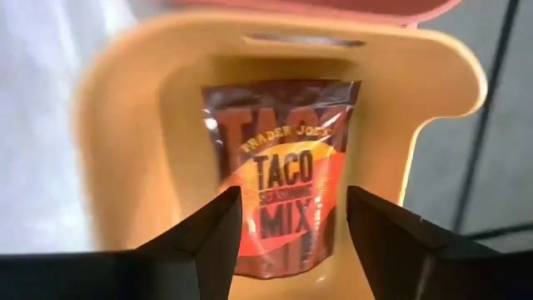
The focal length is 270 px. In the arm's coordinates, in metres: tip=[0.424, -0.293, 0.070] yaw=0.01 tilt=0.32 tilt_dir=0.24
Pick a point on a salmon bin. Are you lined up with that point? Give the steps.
Salmon bin: at (143, 155)
Going straight down, the gripper lands at: (270, 167)
Offset right in the picture ≈ -0.060 m
Offset up in the picture ≈ 0.012 m
Picture right, in the arm's axes = (cos(yaw), sin(yaw)) = (cos(0.01), sin(0.01)) = (1.000, 0.010)
Picture up, in the arm's axes = (-sin(yaw), cos(yaw)) = (-0.010, 1.000)
Move = offset right × picture right + offset up × picture up = -0.060 × (1.000, 0.010) + 0.012 × (-0.010, 1.000) = (-0.060, 0.011) m
New position = tip + move = (0.424, -0.293) + (-0.060, 0.011) = (0.364, -0.282) m
Distance to move = √((-0.060)² + 0.011²) = 0.061 m
Lined up (within 0.02 m)? 0.061 ≥ 0.02, so no
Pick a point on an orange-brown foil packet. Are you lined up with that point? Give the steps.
Orange-brown foil packet: at (276, 120)
Going straight down, the gripper lands at: (270, 167)
Offset right in the picture ≈ 0.003 m
Offset up in the picture ≈ 0.025 m
Picture right, in the arm's axes = (cos(yaw), sin(yaw)) = (cos(0.01), sin(0.01)) = (1.000, 0.010)
Picture up, in the arm's axes = (-sin(yaw), cos(yaw)) = (-0.010, 1.000)
Move = offset right × picture right + offset up × picture up = 0.003 × (1.000, 0.010) + 0.025 × (-0.010, 1.000) = (0.003, 0.025) m
New position = tip + move = (0.424, -0.293) + (0.003, 0.025) = (0.427, -0.268) m
Distance to move = √(0.003² + 0.025²) = 0.025 m
Lined up (within 0.02 m)? 0.025 ≥ 0.02, so no
